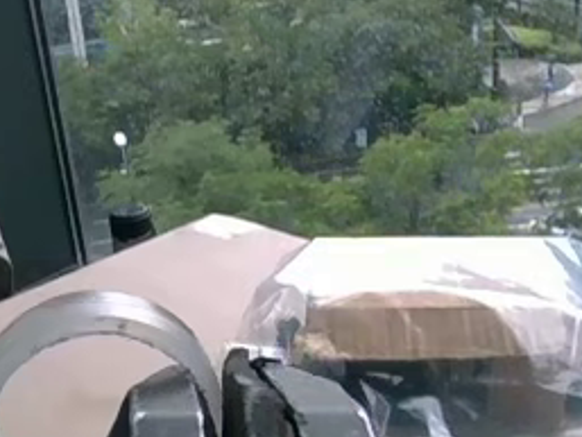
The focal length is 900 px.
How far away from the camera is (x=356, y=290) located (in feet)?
1.53

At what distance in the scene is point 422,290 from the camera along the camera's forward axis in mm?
462

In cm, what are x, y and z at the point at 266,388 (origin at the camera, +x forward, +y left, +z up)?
(8.6, 0.2, -1.6)

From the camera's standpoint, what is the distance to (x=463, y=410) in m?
0.41

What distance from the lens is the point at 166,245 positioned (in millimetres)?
811

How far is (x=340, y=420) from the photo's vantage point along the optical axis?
80 millimetres

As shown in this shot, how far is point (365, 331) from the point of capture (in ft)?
1.47

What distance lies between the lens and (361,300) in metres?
0.46

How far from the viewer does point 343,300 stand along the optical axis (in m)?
0.46

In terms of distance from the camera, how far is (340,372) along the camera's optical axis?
0.43 metres

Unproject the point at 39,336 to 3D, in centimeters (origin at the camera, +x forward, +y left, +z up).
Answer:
(10.2, 3.0, -1.4)
